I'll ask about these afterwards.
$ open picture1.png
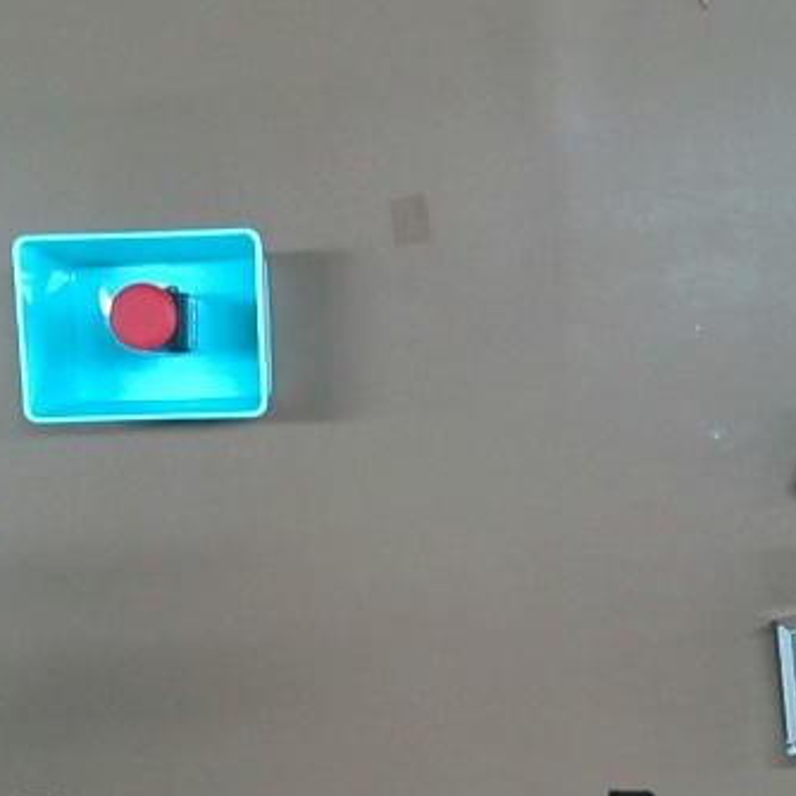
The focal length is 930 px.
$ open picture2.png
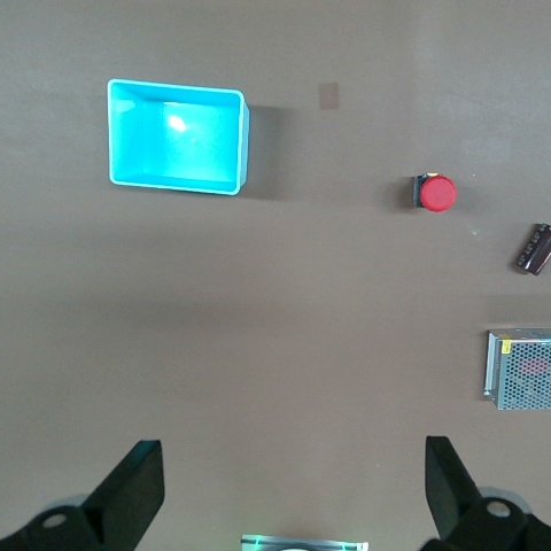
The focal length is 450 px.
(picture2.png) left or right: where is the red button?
right

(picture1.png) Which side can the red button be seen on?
left

